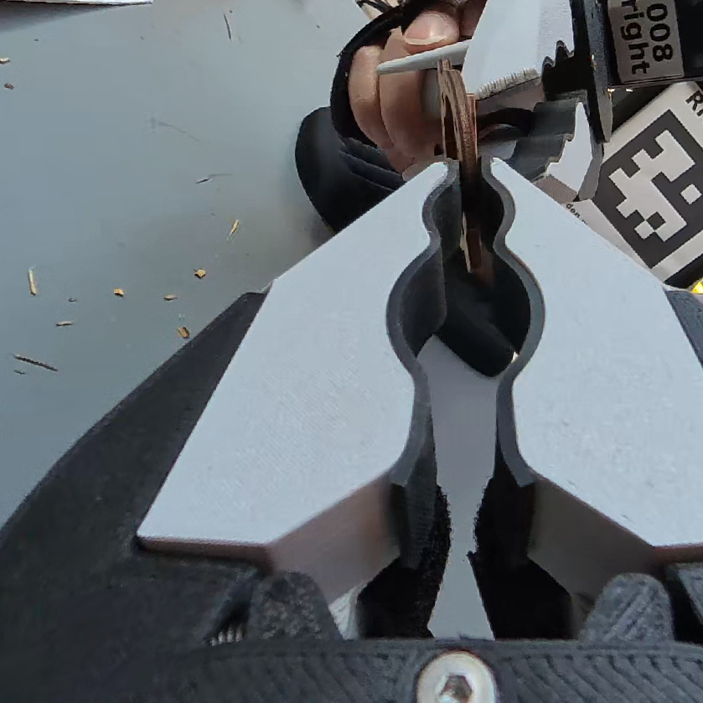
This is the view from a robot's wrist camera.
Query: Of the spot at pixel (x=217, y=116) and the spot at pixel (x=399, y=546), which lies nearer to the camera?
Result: The spot at pixel (x=399, y=546).
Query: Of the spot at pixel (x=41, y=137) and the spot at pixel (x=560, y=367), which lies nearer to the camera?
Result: The spot at pixel (x=560, y=367).
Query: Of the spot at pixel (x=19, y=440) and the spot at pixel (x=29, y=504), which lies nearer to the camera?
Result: The spot at pixel (x=29, y=504).
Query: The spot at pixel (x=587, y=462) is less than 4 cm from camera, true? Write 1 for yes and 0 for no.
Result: 0
